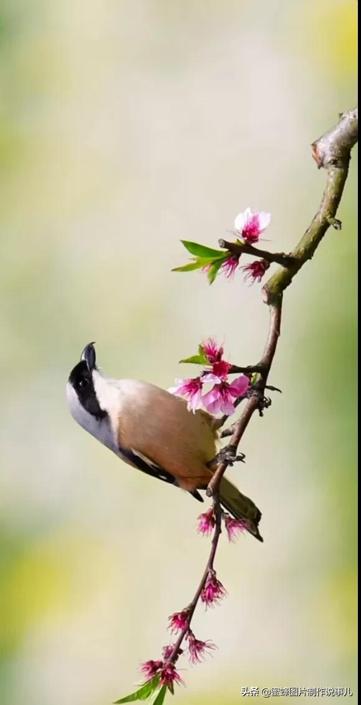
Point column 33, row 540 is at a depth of 796 mm.
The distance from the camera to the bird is 787 mm.
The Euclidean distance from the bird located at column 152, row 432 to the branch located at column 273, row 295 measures 117 mm.
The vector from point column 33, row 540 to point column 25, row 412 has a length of 83 mm.
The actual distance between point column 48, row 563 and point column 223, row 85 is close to 332 mm.
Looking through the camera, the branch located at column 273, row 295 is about 781 mm away.
